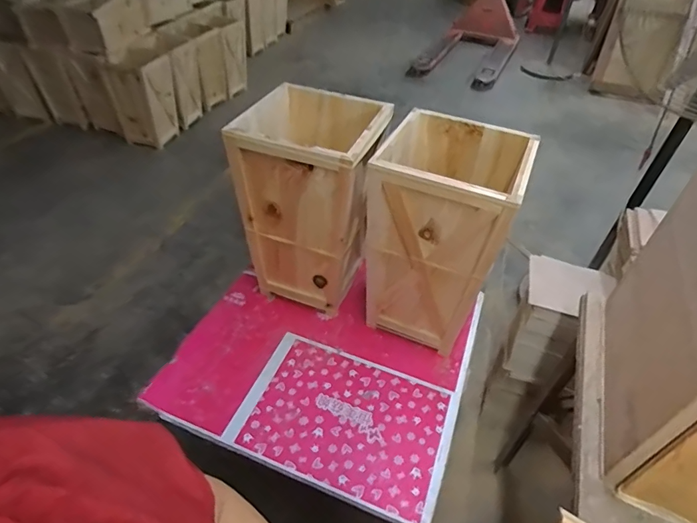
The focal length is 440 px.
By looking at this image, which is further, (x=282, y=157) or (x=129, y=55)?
(x=129, y=55)

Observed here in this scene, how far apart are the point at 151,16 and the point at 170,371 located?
6.693 ft

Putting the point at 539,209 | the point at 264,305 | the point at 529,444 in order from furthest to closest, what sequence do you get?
the point at 539,209 → the point at 529,444 → the point at 264,305

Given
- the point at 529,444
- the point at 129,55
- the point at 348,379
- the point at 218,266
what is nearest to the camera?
the point at 348,379

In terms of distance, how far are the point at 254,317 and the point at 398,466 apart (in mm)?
455

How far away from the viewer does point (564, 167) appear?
2.45 m

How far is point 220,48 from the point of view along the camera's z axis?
2.44 metres

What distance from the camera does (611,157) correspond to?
90.86 inches

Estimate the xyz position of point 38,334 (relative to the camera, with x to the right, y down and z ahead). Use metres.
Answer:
(-0.888, 0.210, 1.245)

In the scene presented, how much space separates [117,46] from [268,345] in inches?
65.12

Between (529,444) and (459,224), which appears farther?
(529,444)

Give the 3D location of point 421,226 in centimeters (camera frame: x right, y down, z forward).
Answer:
(13.0, -6.3, 77.6)

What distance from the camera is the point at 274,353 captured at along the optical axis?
95.8 cm

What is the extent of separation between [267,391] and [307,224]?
35.0 cm

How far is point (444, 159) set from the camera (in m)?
0.93

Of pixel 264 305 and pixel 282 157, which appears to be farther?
pixel 264 305

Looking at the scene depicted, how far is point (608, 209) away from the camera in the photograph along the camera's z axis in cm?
227.7

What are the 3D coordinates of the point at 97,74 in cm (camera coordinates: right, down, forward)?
(-111.3, -82.7, 192.2)

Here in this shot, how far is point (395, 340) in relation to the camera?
3.296 feet

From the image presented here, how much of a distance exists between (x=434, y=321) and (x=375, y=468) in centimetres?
31.1

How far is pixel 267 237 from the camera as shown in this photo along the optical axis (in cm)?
95.0

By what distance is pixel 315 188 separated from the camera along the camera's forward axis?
0.81 meters

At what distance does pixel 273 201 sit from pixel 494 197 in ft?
1.43
